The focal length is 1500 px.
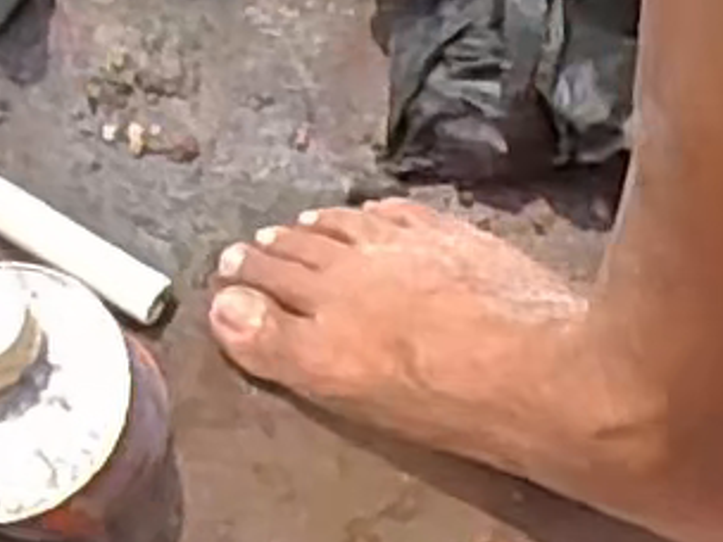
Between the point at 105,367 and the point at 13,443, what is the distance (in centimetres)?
4.5

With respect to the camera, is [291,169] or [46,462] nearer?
[46,462]

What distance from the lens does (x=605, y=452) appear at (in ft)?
1.844

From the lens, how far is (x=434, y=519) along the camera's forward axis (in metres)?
0.652

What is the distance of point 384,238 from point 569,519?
14.5 centimetres

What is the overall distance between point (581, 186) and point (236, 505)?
207 millimetres

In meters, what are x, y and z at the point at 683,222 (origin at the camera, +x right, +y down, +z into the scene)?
(0.098, -0.015, 0.454)

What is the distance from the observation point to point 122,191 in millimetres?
692

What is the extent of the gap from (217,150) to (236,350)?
0.099 metres

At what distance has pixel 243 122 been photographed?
0.697 metres

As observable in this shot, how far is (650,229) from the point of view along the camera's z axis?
0.474 metres

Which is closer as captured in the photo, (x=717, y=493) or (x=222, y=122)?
(x=717, y=493)

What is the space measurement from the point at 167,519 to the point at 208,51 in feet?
0.712

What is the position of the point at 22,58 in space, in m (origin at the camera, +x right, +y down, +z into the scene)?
(-0.160, -0.101, 0.714)

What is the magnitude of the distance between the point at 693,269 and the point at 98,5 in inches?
14.20

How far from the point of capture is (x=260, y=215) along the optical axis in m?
0.687

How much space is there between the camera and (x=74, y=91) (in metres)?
0.708

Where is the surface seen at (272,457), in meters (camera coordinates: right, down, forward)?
(-0.039, 0.081, 0.661)

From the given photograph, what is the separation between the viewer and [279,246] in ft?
2.185

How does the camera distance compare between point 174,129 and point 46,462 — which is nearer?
point 46,462

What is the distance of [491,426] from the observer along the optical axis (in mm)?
599
